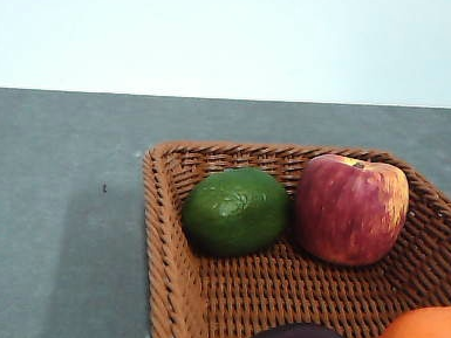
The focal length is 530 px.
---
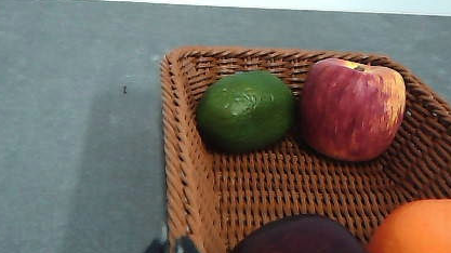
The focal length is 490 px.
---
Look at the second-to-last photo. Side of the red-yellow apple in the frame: right.
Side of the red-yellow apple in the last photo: right.
